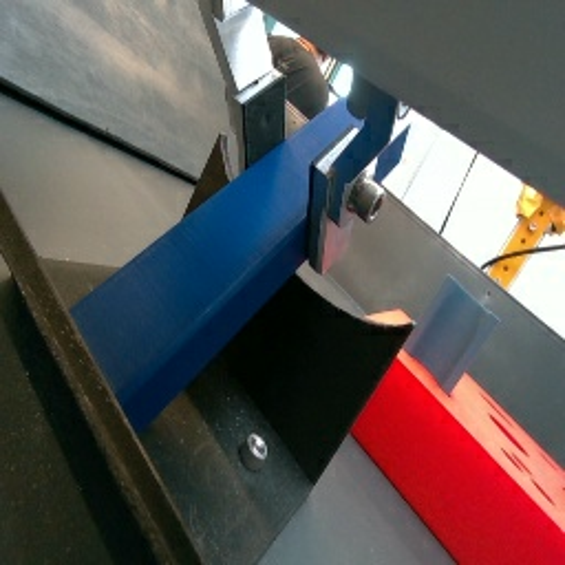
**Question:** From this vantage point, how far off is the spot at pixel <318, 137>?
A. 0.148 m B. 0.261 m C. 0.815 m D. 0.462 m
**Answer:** A.

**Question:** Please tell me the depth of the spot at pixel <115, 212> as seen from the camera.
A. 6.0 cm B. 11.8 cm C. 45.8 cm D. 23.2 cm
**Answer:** D.

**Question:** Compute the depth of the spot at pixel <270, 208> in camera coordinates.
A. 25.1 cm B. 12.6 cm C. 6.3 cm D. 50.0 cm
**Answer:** B.

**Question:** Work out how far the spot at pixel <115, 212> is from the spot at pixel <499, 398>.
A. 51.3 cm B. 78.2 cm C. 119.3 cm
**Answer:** A.

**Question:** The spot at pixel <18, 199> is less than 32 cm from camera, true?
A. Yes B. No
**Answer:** A.

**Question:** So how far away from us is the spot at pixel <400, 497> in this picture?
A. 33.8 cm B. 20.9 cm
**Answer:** B.

